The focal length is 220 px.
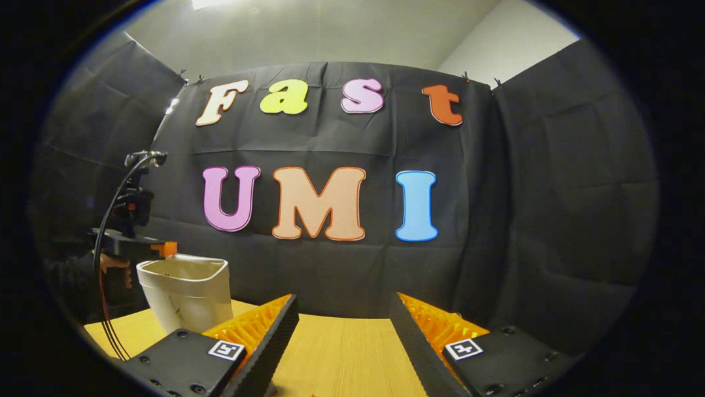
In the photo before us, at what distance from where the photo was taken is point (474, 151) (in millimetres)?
796

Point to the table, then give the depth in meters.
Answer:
(347,370), 0.362 meters

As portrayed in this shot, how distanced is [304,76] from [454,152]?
83.5 centimetres

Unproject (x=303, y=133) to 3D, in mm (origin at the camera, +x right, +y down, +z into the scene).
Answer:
(-198, -309, 841)

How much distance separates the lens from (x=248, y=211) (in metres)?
0.779

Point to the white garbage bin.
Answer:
[187, 295]

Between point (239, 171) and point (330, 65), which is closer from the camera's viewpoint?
point (239, 171)

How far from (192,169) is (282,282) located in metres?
0.754

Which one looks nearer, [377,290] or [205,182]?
[377,290]

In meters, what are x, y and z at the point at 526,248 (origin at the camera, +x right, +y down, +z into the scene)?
(0.712, 0.203, 0.640)

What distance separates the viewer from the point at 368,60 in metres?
2.132

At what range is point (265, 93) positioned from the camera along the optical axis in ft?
3.012

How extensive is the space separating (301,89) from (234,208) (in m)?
0.697

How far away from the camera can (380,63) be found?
3.144 ft

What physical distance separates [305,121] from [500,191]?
0.898 metres

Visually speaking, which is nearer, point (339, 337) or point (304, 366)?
point (304, 366)

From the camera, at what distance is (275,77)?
95.5cm

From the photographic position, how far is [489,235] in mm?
728

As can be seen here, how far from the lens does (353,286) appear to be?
723 millimetres
